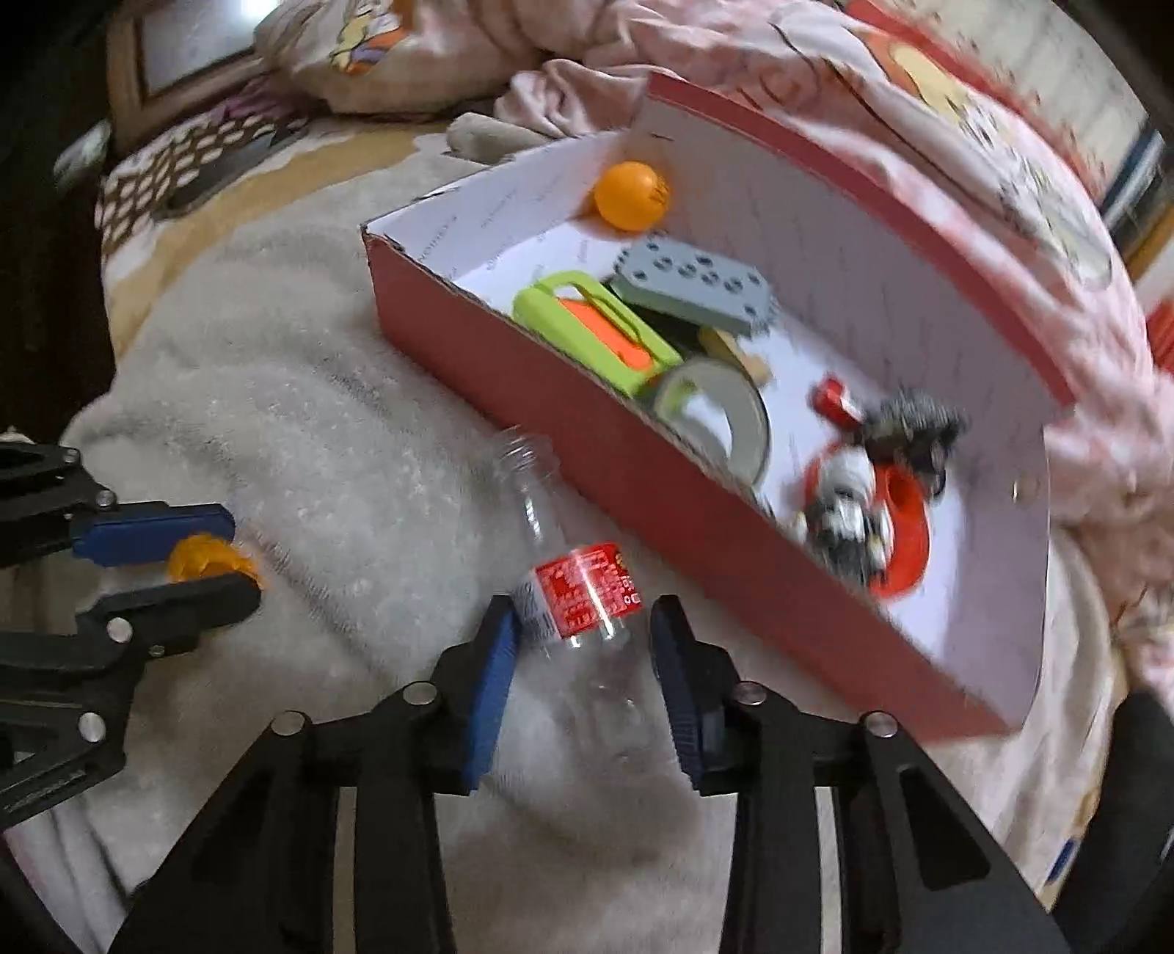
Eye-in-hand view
[INFO] breadth of the red label at <579, 601> (millimeters): 22
[INFO] farther object (the red label at <579, 601> | the orange ball at <629, 196>): orange ball
[INFO] the red cardboard box at <557, 411> depth (millimeters): 117
